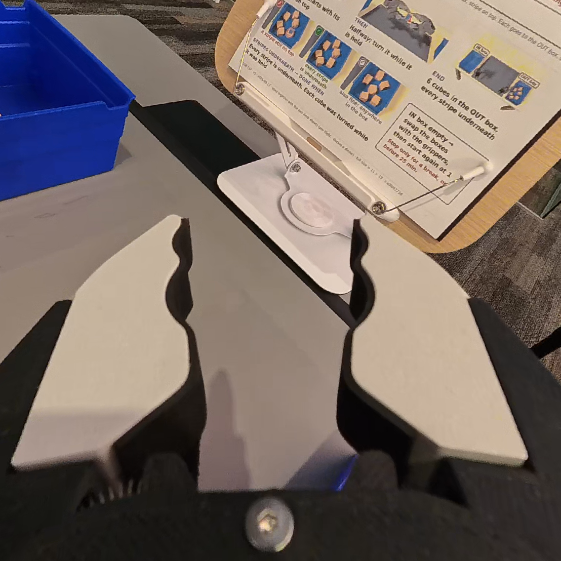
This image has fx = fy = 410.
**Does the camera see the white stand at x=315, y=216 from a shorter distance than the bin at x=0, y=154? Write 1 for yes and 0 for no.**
0

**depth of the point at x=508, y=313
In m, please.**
about 1.771m

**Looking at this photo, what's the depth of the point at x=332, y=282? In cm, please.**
about 47.8cm

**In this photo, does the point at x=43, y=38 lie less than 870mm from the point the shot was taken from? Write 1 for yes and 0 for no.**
1

